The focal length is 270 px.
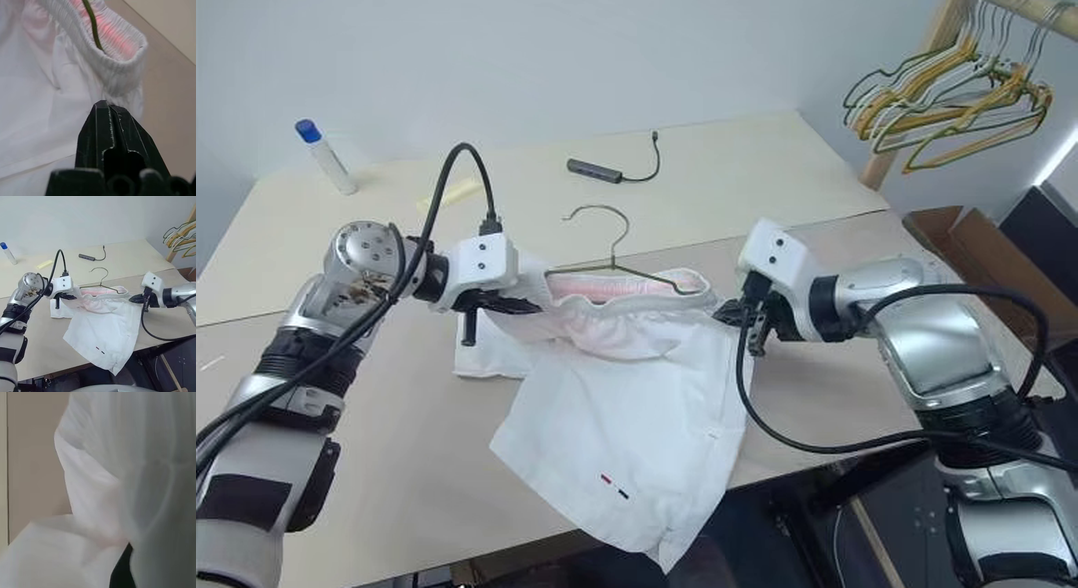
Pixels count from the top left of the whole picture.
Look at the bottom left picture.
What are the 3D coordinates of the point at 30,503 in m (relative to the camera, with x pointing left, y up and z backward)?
(0.047, -0.010, -0.203)

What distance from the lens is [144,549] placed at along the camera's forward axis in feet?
0.220

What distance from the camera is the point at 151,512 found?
0.227 ft

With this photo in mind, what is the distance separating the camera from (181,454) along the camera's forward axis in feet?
0.240

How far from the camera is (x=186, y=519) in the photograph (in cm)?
6.7

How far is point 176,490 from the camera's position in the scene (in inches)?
2.72

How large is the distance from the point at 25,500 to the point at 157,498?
15.2 centimetres

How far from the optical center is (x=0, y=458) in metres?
0.235

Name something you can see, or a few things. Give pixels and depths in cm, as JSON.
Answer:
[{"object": "gathered cloth", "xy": [182, 476], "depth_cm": 7.0}]

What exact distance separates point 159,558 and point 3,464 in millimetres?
192

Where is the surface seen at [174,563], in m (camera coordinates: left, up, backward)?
(-0.019, -0.018, -0.065)

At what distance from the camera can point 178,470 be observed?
7.0cm

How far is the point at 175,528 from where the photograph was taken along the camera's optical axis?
66mm
